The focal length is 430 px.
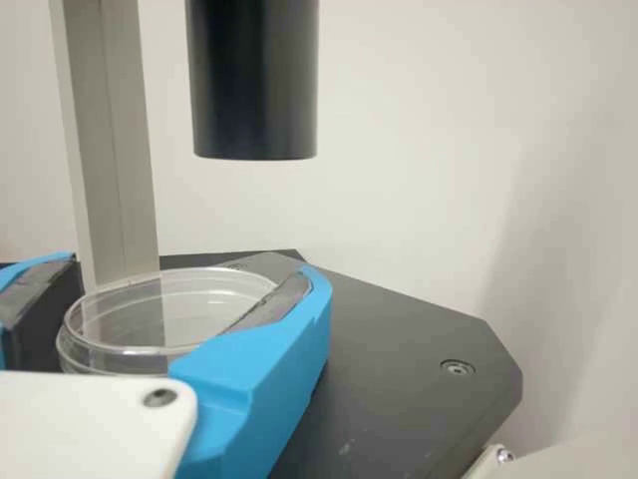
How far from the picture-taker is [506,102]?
54.1cm

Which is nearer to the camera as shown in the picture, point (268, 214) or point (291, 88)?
point (291, 88)

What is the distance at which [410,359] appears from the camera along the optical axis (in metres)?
0.131

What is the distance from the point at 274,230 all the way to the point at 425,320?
2.501ft

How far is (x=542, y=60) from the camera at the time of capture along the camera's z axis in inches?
19.84

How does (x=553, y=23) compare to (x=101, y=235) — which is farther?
(x=553, y=23)

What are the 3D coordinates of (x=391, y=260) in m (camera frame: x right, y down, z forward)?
(0.120, 0.038, 0.726)

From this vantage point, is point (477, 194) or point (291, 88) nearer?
point (291, 88)

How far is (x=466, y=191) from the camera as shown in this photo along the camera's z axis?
0.598 metres

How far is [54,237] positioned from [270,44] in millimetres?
905

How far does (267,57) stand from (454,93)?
1.773ft

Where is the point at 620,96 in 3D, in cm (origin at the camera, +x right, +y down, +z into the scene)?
(31.8, -15.0, 46.4)

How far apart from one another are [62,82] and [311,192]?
2.130ft

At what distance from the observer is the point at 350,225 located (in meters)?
0.797

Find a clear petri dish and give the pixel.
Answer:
(160, 310)

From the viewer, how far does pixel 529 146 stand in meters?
0.520

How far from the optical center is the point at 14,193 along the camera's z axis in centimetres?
86.7

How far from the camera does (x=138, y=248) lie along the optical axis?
0.695 feet
